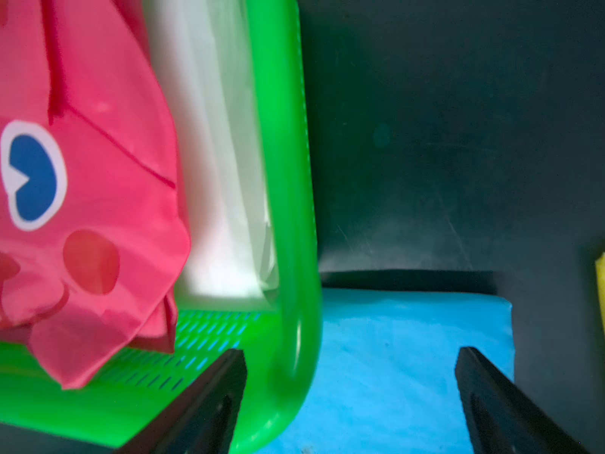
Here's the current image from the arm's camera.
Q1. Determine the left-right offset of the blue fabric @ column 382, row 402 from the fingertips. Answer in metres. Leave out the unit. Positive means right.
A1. 0.023

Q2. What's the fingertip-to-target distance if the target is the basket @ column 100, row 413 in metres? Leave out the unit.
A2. 0.153

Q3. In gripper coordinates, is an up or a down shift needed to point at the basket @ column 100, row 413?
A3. down

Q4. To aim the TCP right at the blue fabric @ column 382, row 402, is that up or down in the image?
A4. down

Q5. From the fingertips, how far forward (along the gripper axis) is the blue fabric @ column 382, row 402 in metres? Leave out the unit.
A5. 0.037

